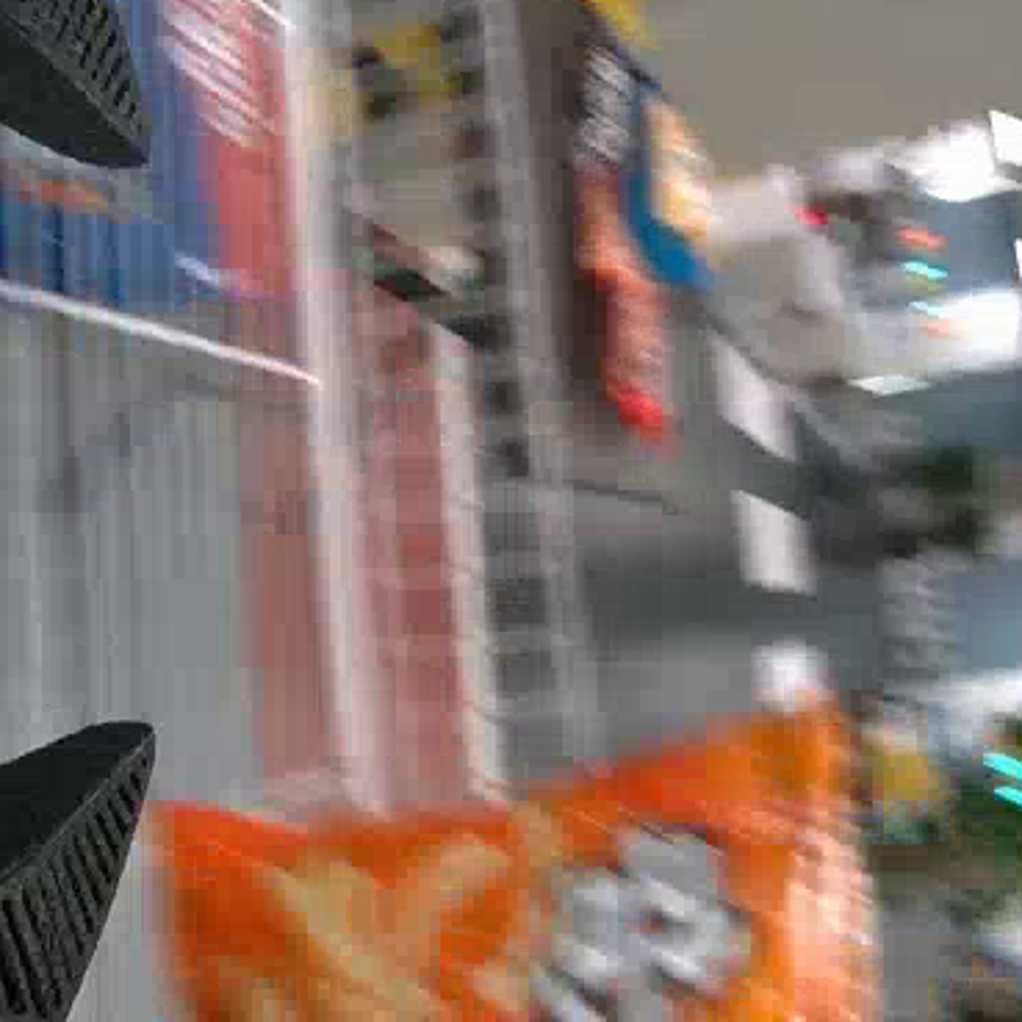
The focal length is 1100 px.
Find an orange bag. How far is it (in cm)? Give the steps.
Position in the image: (643, 937)
Edge pixels: (179, 984), (864, 907)
Span in pixels = sqrt((864 - 179)^2 + (984 - 907)^2) = 689 px
True span: about 21.5 cm
Depth = focal length * true span / span in pixels = 1100 * 21.5 / 689 = 34.3 cm
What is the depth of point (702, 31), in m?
1.86
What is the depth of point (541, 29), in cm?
145.7
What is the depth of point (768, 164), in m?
2.39
